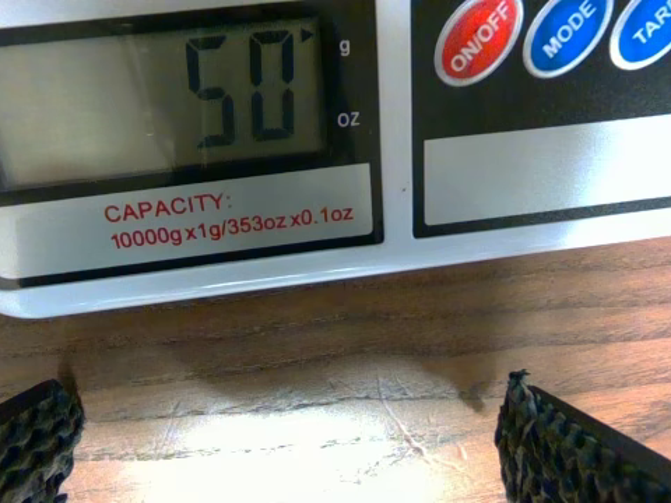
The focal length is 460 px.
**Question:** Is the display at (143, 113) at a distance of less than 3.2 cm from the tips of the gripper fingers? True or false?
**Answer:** False.

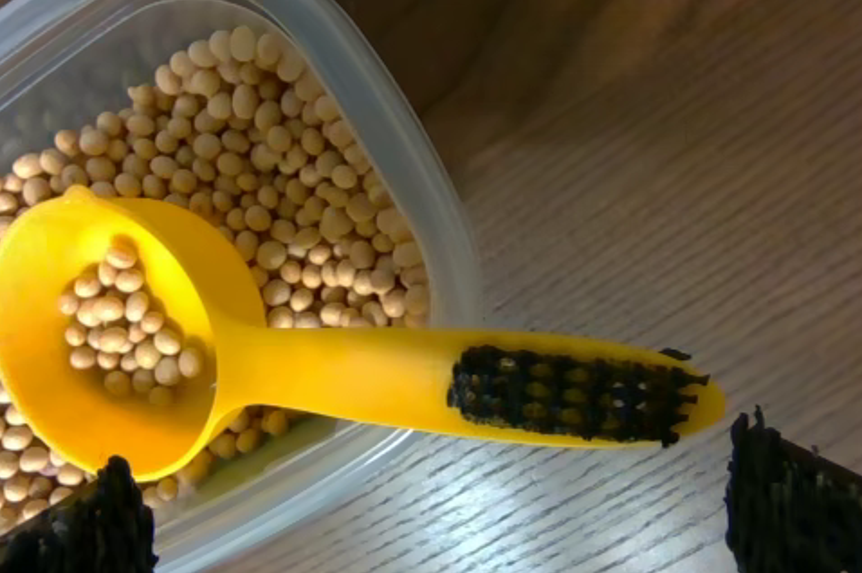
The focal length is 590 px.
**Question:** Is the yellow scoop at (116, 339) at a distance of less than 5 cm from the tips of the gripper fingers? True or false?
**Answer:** False.

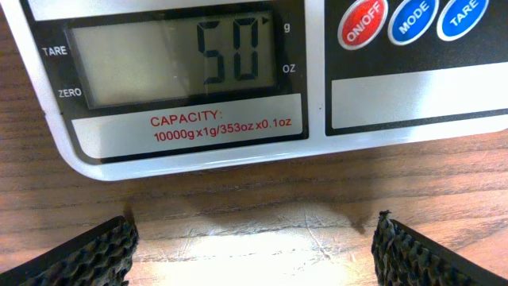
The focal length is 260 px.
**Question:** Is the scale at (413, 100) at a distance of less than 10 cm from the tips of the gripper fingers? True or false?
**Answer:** True.

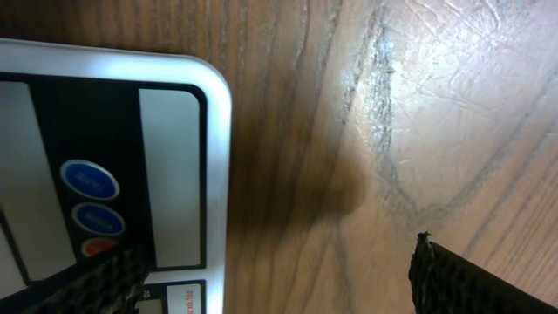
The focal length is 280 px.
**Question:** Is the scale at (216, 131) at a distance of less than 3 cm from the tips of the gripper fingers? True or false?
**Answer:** False.

